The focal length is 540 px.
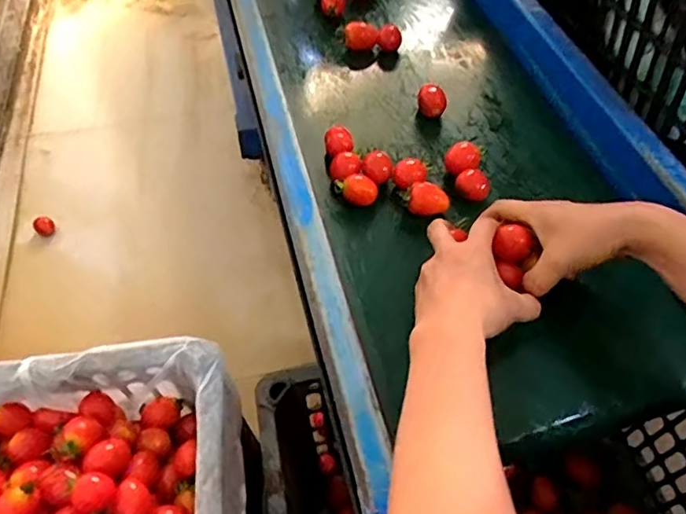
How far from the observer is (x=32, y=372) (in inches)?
19.05

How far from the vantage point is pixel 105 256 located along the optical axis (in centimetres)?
90.6

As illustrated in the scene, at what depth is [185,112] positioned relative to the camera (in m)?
1.045

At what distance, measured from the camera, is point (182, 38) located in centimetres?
114.2

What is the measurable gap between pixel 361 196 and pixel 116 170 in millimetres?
642

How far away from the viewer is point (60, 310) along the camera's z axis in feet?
2.789

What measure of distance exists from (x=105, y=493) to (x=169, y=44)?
37.61 inches

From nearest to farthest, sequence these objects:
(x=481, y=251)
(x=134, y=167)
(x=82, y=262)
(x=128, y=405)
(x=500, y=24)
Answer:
(x=481, y=251), (x=128, y=405), (x=500, y=24), (x=82, y=262), (x=134, y=167)

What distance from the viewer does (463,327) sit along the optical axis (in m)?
0.362

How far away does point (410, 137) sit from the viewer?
0.586 meters

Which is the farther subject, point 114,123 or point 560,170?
point 114,123

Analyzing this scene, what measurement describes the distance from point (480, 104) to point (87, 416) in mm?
507

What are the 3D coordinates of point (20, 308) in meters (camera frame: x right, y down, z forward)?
(-0.480, 0.077, 0.841)

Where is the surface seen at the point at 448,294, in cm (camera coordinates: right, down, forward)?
(7.7, 2.7, 38.8)

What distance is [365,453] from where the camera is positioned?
0.343 meters

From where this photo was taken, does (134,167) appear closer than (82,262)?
No

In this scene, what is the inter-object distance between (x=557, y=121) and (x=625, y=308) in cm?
21.4

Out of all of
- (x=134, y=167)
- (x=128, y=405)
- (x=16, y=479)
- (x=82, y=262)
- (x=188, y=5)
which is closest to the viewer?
(x=16, y=479)

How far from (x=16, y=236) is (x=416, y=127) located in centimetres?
68.2

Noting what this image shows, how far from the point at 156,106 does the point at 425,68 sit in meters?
0.635

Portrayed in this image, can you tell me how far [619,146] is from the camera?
0.507 meters

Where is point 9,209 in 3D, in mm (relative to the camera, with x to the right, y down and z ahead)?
(-546, -78, 926)
